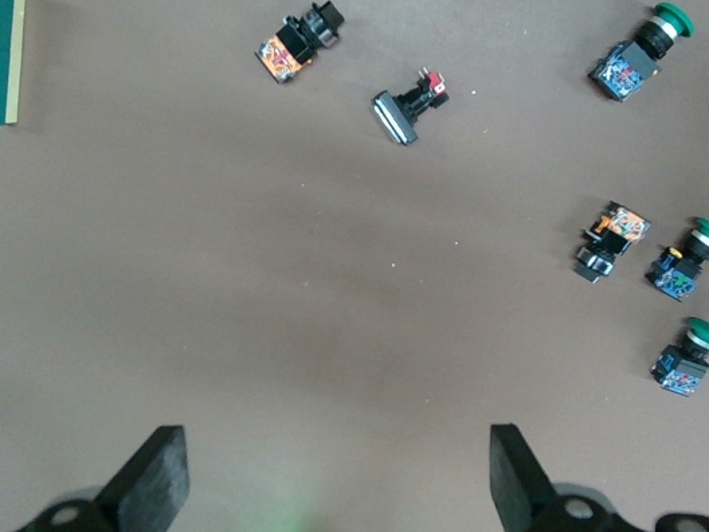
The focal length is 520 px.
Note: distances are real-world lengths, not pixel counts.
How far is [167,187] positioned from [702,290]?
1.824 ft

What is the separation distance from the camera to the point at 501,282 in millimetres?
534

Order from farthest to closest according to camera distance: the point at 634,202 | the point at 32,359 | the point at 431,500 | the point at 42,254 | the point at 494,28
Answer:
the point at 431,500 → the point at 32,359 → the point at 42,254 → the point at 634,202 → the point at 494,28

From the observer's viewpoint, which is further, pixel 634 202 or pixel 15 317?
pixel 15 317

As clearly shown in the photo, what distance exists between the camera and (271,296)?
0.555 m

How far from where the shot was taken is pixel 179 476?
0.495 feet

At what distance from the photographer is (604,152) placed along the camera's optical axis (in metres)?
0.480

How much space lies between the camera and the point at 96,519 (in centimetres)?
11.4

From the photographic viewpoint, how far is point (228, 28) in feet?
1.509

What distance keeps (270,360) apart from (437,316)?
19.2 cm

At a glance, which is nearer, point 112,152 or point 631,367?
point 112,152

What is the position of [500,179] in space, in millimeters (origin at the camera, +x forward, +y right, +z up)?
(495, 140, 83)

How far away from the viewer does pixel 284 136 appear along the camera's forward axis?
492 mm

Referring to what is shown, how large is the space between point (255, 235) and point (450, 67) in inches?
9.76

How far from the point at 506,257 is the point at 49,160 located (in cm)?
46.6

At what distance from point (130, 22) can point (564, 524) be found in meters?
0.512

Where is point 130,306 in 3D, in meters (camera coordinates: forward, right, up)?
(0.570, -0.243, -0.044)

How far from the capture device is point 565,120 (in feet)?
1.545

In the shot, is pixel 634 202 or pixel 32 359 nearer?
pixel 634 202

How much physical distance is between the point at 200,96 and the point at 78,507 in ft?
1.418

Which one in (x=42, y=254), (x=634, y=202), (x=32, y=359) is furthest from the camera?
(x=32, y=359)

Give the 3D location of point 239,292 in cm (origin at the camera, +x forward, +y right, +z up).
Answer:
(55.6, -12.2, -2.8)

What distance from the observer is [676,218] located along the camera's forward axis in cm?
49.8
